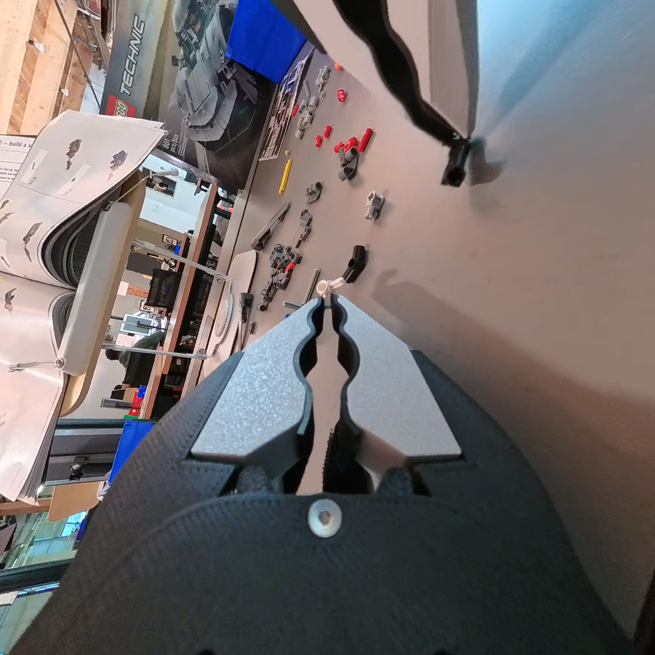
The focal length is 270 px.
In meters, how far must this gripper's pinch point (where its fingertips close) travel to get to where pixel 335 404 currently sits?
0.06

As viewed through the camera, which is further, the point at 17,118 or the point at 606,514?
the point at 17,118

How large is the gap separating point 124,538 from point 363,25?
0.17m

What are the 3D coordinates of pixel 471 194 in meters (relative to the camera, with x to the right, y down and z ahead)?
(0.063, -0.058, 0.120)

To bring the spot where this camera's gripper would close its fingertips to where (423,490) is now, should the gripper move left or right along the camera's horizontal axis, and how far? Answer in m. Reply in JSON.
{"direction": "right", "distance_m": 0.020}

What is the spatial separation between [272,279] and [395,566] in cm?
27.5

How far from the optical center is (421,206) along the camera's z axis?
0.472 ft

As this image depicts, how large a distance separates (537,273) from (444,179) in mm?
59

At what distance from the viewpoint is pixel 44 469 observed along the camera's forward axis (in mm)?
327

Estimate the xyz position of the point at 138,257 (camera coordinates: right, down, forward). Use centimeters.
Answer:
(-277.3, -102.8, 402.8)

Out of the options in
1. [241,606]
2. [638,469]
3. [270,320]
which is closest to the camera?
[241,606]

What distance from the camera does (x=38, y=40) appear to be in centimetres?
444.8

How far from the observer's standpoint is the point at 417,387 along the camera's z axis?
81 mm

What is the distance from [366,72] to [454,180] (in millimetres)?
57

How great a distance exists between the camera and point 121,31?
45.8cm

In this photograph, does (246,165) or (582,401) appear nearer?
(582,401)

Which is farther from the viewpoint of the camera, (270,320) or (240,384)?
(270,320)

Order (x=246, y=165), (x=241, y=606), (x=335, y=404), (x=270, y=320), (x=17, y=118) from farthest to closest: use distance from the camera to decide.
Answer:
1. (x=17, y=118)
2. (x=246, y=165)
3. (x=270, y=320)
4. (x=335, y=404)
5. (x=241, y=606)

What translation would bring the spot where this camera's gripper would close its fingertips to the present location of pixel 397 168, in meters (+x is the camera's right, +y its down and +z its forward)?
(0.043, -0.082, 0.016)

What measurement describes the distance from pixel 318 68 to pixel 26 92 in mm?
7410

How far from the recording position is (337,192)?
9.01 inches

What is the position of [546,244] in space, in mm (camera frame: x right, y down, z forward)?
(73, -28, 92)

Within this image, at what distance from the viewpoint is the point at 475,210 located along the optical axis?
0.12 m

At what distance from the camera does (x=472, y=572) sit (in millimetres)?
43

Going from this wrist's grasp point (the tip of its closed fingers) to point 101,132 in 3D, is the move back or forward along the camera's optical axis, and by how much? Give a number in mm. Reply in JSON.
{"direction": "forward", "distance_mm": 217}

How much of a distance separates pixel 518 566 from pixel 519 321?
73 millimetres

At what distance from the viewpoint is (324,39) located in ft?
0.37
